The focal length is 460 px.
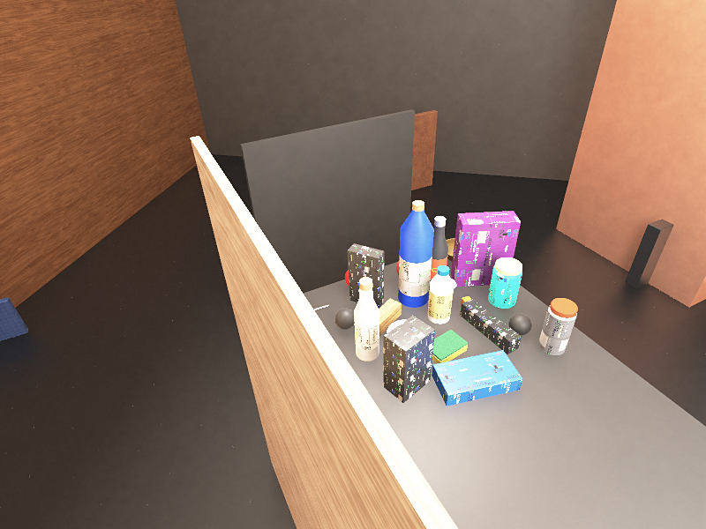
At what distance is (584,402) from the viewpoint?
1.023 m

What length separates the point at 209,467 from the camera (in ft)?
5.733

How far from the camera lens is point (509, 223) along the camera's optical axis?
1243 mm

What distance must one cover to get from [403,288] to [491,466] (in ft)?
1.691

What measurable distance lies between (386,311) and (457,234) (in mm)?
306

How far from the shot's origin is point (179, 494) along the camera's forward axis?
1668 mm

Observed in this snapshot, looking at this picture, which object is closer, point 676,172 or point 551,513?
point 551,513

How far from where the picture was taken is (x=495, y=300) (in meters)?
1.271

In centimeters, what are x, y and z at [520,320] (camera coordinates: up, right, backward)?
(-14.3, 42.7, -116.6)

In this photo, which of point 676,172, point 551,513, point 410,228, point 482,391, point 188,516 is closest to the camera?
point 551,513

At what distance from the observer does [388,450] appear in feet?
1.253

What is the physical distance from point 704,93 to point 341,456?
238.5cm

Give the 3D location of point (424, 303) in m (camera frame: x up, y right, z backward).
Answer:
(-0.112, 0.205, -1.306)

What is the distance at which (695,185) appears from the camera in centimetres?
217.1

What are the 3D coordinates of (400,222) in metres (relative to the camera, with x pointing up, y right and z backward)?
(0.171, 0.192, -1.863)

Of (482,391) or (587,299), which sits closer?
(482,391)

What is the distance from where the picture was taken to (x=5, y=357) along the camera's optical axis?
2.253m

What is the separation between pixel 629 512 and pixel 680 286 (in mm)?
1991

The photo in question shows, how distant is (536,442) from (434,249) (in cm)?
54.4

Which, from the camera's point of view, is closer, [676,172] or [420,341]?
[420,341]

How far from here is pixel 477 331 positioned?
1.215 meters

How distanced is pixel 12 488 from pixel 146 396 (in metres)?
0.539

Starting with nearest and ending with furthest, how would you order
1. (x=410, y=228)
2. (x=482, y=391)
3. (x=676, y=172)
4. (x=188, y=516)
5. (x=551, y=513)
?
(x=551, y=513), (x=482, y=391), (x=410, y=228), (x=188, y=516), (x=676, y=172)
